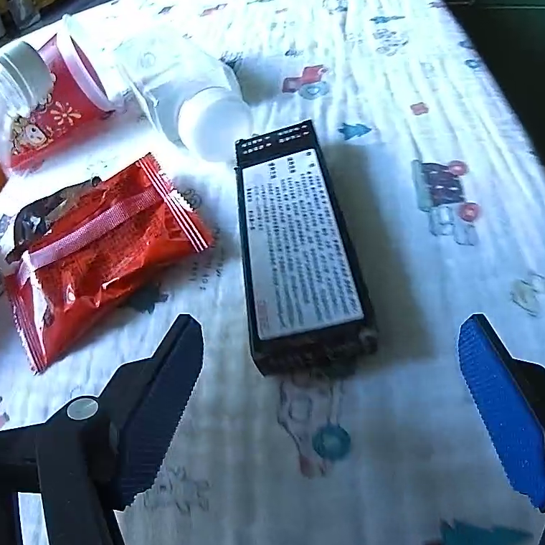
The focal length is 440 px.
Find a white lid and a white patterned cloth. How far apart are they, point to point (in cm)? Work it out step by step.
White lid: pixel (214, 119), depth ≈ 22.2 cm
White patterned cloth: pixel (353, 514), depth ≈ 11.4 cm
Offset across the image ≈ 15.6 cm
Depth offset = 22.2 - 11.4 = 10.8 cm
Total distance = sqrt(offset across the image^2 + depth offset^2) = sqrt(15.6^2 + 10.8^2) = 19.0 cm
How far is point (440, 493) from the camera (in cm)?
11.4
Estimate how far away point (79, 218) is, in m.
0.20
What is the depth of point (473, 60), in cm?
28.8
